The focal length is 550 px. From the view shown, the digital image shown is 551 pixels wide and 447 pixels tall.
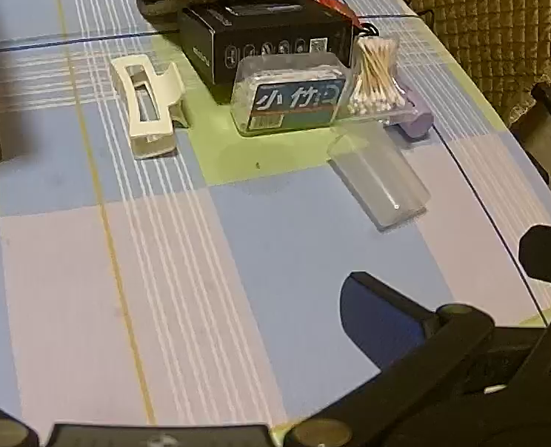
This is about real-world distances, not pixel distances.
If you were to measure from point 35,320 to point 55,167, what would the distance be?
0.12 m

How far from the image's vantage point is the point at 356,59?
18.03 inches

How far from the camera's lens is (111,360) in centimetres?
30.4

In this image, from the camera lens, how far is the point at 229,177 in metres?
0.40

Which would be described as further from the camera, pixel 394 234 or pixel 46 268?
pixel 394 234

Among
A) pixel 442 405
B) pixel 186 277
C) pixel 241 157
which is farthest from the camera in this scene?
pixel 241 157

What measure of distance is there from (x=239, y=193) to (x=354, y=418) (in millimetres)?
327

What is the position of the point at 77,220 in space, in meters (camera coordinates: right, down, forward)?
(-0.128, 0.000, 0.345)

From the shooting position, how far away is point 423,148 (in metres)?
0.47

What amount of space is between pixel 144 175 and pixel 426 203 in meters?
0.22

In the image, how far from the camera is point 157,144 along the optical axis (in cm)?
38.1

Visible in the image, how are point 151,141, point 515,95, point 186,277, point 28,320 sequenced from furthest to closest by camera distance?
point 515,95 > point 151,141 > point 186,277 > point 28,320

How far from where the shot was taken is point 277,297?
0.36 meters

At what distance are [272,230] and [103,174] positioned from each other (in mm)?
124

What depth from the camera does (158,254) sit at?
1.146 ft

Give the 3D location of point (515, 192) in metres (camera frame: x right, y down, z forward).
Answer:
(0.218, -0.021, 0.467)

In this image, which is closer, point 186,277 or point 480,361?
point 480,361

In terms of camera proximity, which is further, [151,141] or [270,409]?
[151,141]

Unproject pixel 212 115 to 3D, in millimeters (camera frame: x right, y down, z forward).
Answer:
(-49, -85, 427)

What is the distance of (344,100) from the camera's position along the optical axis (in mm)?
431

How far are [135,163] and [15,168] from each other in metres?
0.09

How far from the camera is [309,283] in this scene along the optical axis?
1.202ft

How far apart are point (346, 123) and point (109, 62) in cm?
20.5
